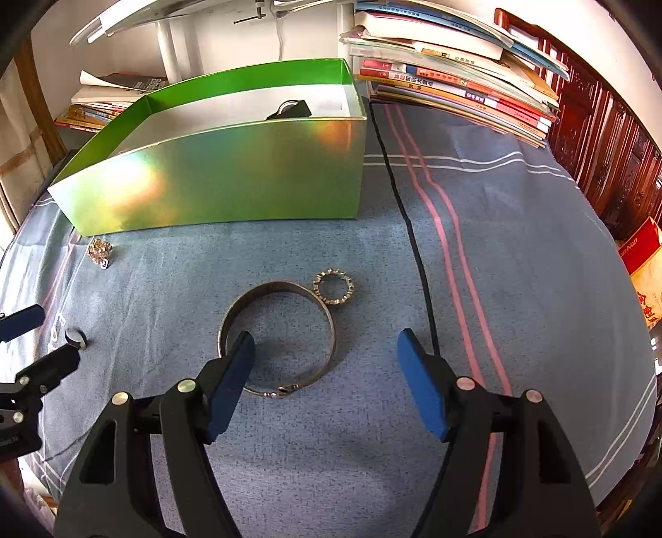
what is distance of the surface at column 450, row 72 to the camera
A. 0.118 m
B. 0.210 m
B

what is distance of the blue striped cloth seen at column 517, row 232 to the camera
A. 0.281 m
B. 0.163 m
B

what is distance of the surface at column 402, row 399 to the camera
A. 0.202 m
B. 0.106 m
B

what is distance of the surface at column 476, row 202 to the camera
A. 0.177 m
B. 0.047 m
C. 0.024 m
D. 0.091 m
A

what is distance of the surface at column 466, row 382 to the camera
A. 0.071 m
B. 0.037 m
A

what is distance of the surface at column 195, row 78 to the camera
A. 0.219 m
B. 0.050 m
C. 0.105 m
A

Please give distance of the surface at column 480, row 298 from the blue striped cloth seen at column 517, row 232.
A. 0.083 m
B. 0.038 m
A

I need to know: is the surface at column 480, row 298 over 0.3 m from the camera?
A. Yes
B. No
B

